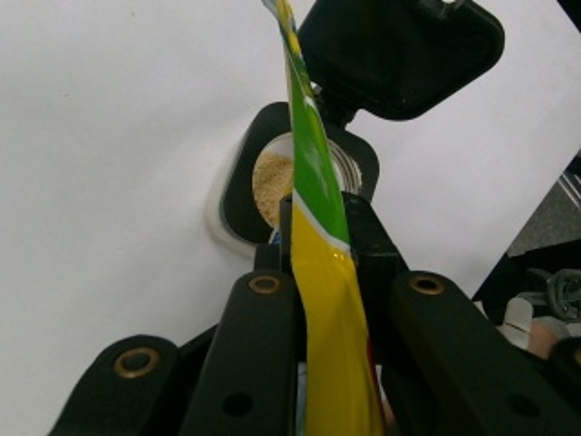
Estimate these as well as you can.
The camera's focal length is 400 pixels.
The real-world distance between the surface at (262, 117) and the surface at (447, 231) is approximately 0.20 meters.
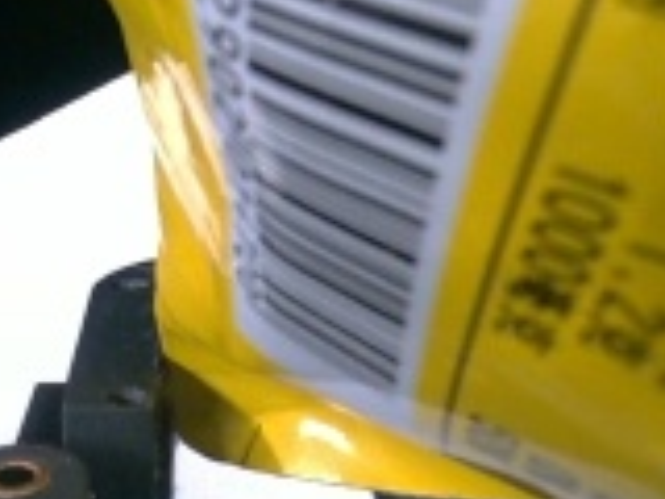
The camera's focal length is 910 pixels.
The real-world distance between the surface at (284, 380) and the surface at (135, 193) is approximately 0.24 meters.
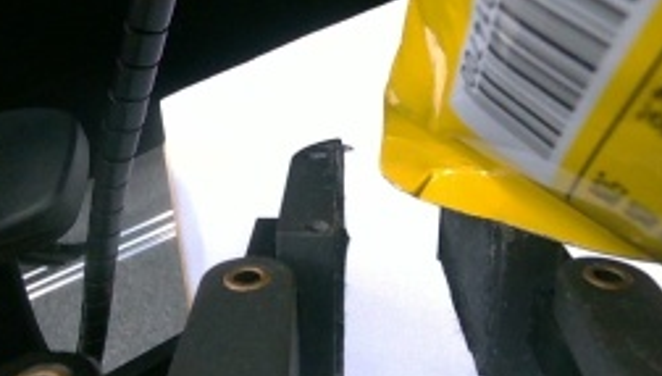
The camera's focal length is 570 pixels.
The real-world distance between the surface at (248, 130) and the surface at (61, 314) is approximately 1.06 meters.
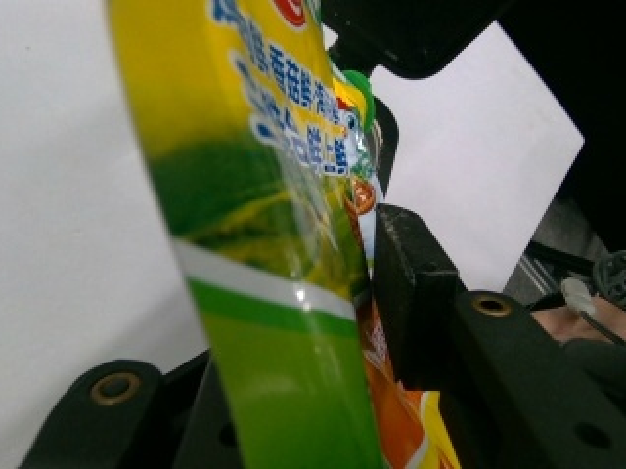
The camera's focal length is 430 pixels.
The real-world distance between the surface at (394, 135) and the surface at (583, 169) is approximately 1.18 meters.
